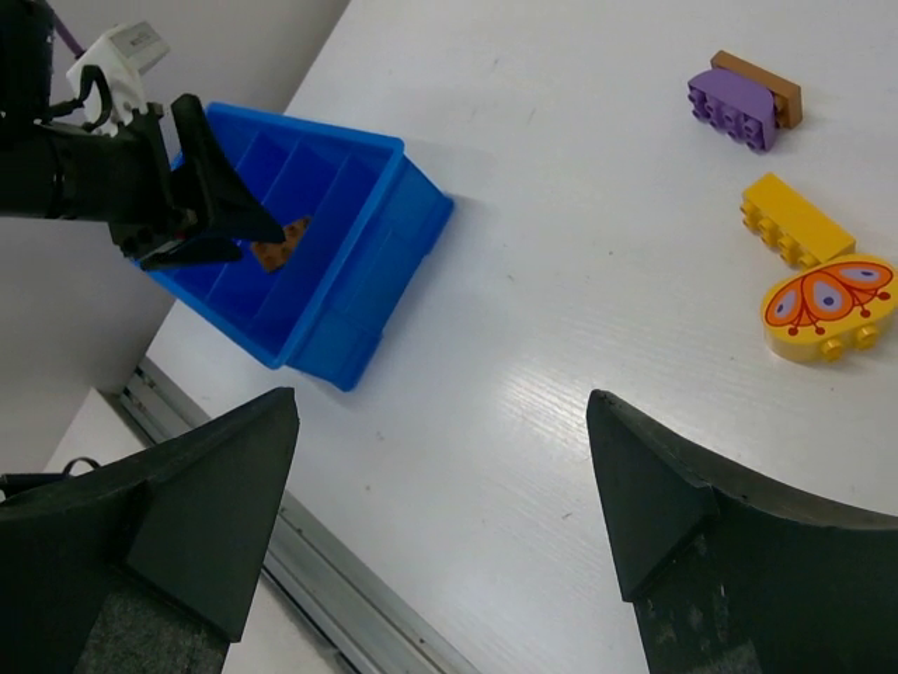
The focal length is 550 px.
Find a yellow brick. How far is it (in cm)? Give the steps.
Location: (787, 221)
Edges: (745, 191), (831, 258)
Apparent span = √((831 - 745)² + (258 - 191)²) = 109 px
Real span ≈ 6.1 cm
Depth = focal length × real span / apparent span = 550 × 6.1 / 109 = 30.8 cm
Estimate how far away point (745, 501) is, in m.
0.074
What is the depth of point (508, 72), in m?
0.504
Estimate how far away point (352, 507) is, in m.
0.425
